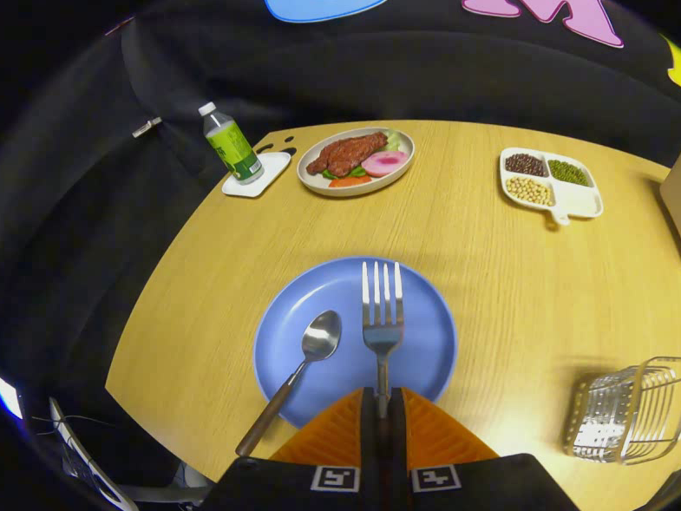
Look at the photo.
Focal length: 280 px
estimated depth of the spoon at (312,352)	10.7 in
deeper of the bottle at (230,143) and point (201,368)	The bottle at (230,143)
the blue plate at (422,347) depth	9.6 in
